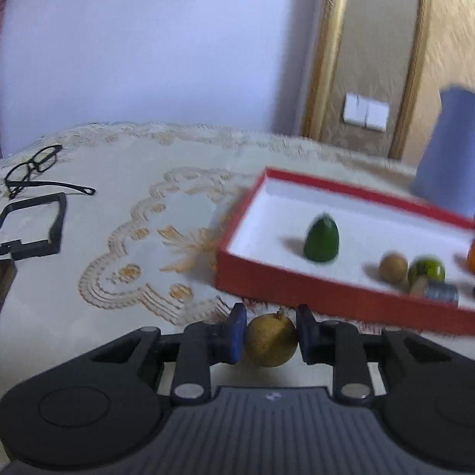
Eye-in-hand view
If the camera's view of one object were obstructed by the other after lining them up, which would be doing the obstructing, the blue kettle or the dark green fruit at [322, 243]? The dark green fruit
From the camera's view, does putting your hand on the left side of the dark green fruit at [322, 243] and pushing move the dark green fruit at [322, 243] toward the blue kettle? Yes
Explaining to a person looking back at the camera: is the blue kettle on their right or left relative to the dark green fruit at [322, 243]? Left
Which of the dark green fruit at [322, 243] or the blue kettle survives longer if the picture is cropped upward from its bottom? The blue kettle
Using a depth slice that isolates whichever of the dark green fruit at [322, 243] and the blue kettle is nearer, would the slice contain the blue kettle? No
